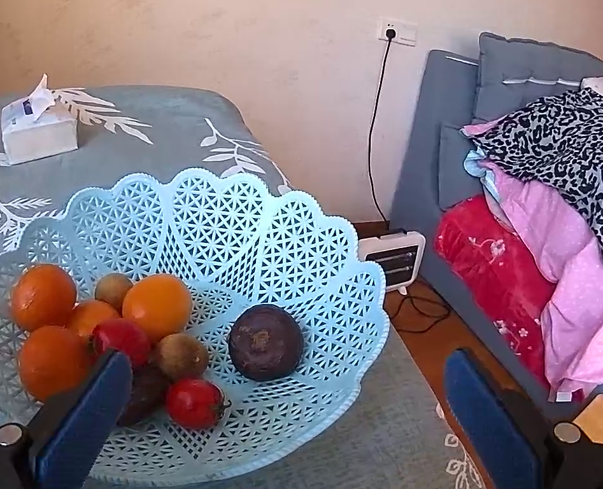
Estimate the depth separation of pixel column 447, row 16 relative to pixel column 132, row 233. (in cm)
104.8 centimetres
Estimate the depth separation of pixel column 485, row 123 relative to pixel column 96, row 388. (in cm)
126.4 centimetres
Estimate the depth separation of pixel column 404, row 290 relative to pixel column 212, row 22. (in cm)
40.0 centimetres
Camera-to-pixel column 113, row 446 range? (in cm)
14.0 centimetres
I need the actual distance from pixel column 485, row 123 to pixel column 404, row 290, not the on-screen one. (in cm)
72.6 centimetres
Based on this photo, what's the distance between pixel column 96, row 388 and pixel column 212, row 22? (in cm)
123.5 centimetres
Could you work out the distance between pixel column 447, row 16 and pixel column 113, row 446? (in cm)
167.8 centimetres
